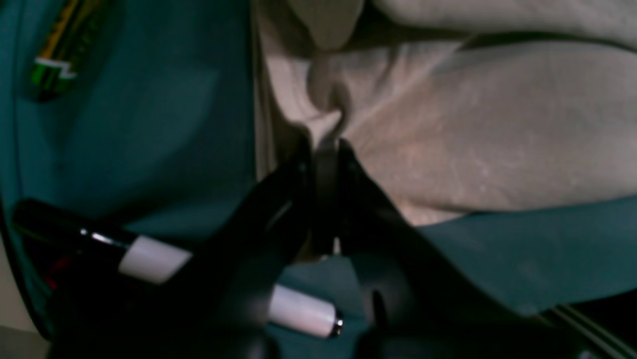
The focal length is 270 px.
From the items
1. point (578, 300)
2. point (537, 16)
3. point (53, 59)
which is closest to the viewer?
point (53, 59)

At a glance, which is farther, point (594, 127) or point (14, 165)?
point (594, 127)

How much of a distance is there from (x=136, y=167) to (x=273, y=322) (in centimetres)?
9.4

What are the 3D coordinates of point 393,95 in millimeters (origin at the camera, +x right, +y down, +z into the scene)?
(30, -37, 117)

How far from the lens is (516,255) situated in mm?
156

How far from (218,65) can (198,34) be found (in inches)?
0.55

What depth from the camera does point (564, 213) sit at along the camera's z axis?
0.503 feet

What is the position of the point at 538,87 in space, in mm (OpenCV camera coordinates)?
(105, -46, 131)

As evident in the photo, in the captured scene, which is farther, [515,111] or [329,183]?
[515,111]

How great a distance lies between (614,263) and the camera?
0.169 metres

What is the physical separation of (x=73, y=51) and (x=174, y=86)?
0.035 m

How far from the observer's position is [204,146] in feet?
0.390

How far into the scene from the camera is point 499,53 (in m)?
0.124

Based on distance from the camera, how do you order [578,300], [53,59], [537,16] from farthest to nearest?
[578,300], [537,16], [53,59]

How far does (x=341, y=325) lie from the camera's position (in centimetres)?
14.0

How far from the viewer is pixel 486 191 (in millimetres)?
137

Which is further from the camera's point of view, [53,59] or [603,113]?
[603,113]

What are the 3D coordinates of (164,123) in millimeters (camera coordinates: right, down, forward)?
(-68, -25, 115)

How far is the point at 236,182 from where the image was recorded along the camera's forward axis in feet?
0.408

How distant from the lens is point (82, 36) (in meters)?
0.098

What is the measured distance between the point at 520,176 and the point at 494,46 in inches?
2.60

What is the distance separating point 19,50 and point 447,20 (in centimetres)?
17.1

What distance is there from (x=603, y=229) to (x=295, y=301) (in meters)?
0.188
